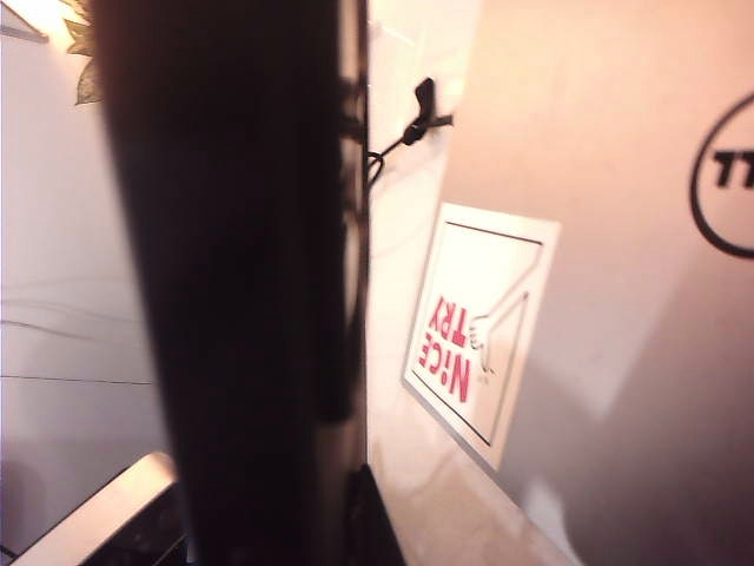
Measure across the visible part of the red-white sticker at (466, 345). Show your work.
True size ≈ 9.2 cm
Endpoints: (446, 426), (501, 214)
Size in the image = √((501 - 446)² + (426 - 214)²) = 219 px
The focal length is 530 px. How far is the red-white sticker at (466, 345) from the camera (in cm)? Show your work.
Distance = focal length · true size / size in the image = 530 · 9.2 / 219 = 22.3 cm
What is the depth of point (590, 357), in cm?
15.7
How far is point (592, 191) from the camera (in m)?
0.166
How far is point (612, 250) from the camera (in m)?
0.155
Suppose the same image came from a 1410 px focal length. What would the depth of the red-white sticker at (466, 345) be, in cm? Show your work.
Distance = focal length · true size / size in the image = 1410 · 9.2 / 219 = 59.2 cm
